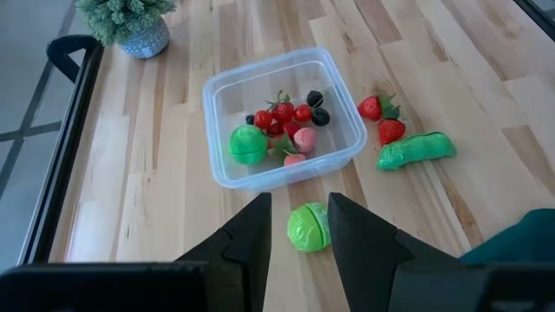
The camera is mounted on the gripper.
Operator: Next: overall length of the long green pod. I need it in cm.
Robot: roughly 8.7 cm
Operator: What depth would a depth sensor at the camera report for the green cabbage-like ball? I need it in cm.
Robot: roughly 28.9 cm
Operator: What would you say the width of the long green pod is? I need it in cm.
Robot: roughly 3.2 cm
